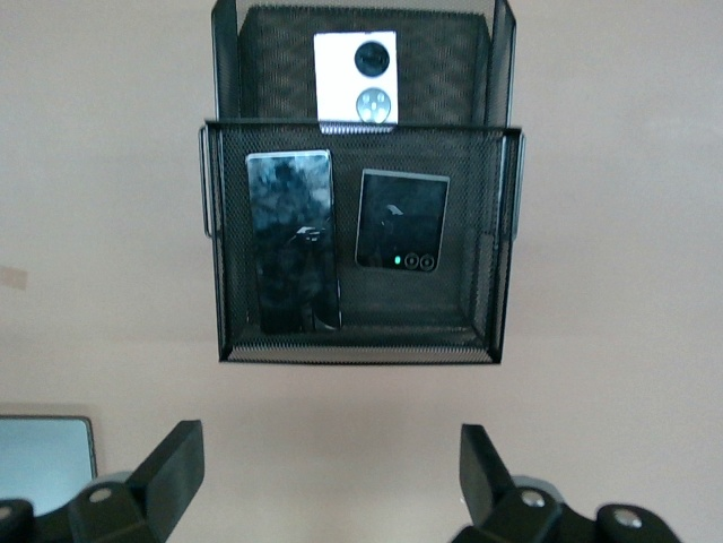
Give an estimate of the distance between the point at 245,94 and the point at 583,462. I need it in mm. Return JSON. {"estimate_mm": 626}
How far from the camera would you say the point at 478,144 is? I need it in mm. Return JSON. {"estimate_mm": 490}
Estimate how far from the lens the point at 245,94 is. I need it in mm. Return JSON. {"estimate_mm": 461}
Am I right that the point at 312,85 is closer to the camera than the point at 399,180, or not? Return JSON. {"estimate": false}
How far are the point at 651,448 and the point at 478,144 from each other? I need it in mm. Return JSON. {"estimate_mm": 471}
